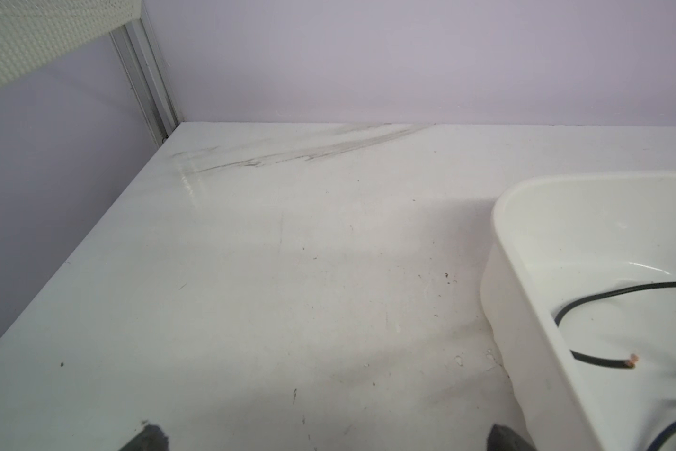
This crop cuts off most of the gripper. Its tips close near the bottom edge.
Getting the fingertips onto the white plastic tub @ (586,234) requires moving 167 mm right, 11 mm up and 128 mm forward.
